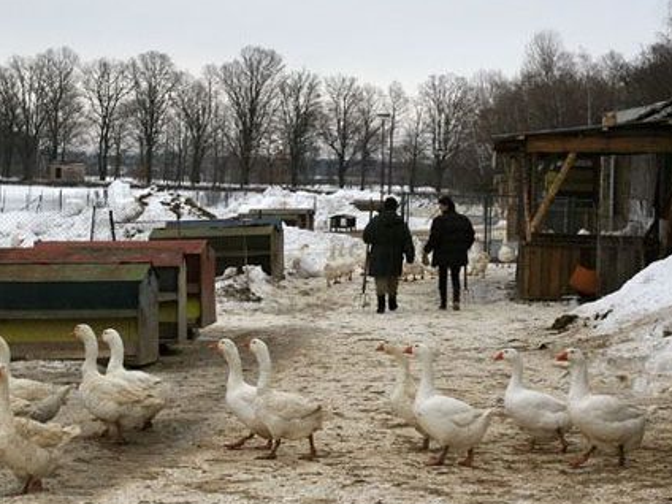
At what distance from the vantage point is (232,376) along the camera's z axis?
33.1ft

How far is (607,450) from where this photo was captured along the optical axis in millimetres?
9515

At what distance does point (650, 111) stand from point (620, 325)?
942 cm

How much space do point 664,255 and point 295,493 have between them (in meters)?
15.4

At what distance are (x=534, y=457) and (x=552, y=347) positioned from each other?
6684 mm

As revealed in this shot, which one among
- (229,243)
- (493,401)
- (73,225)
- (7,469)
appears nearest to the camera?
(7,469)

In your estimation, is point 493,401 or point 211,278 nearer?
point 493,401

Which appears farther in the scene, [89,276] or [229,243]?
[229,243]

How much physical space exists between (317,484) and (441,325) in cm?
1063

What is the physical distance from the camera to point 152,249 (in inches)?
627

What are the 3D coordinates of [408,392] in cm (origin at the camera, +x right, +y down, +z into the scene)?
(60, 117, 1026)

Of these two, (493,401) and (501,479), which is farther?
(493,401)

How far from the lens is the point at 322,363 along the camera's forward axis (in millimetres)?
14974

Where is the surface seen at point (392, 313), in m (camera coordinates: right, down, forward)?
(0.97, 1.05, 21.27)

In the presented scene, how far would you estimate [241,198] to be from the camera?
226 ft

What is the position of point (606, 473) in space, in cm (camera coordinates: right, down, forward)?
(194, 159, 879)

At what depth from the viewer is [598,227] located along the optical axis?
23.7 metres

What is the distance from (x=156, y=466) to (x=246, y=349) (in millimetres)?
7550

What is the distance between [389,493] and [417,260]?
27.3 metres

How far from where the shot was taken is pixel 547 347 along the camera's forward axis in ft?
52.8

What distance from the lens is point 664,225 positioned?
23.0 m

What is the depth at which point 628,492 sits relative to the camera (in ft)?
26.6

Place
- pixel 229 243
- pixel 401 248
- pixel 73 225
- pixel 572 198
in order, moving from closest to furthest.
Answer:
pixel 401 248 → pixel 229 243 → pixel 572 198 → pixel 73 225
